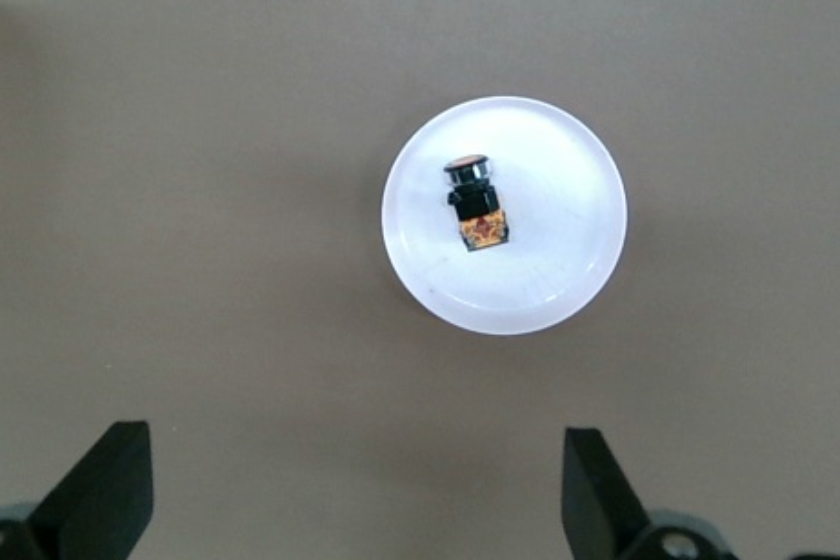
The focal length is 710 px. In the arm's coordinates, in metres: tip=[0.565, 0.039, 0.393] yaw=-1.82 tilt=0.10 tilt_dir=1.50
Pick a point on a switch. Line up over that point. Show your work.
Switch: at (475, 200)
Going straight down, the gripper lands at: (443, 197)
Error right in the image ≈ 0.025 m
Error up in the image ≈ 0.002 m
Image right, in the arm's axes = (cos(yaw), sin(yaw)) = (cos(-1.82), sin(-1.82)) = (-0.247, -0.969)
Image up, in the arm's axes = (-sin(yaw), cos(yaw)) = (0.969, -0.247)
Move = error right × image right + error up × image up = 0.025 × (-0.247, -0.969) + 0.002 × (0.969, -0.247) = (-0.004, -0.025) m
Goal = tip + move = (0.565, 0.039) + (-0.004, -0.025) = (0.561, 0.014) m
Length of the move = √((-0.004)² + (-0.025)²) = 0.025 m
Lined up already (within 0.02 m)? 0.025 ≥ 0.02, so no
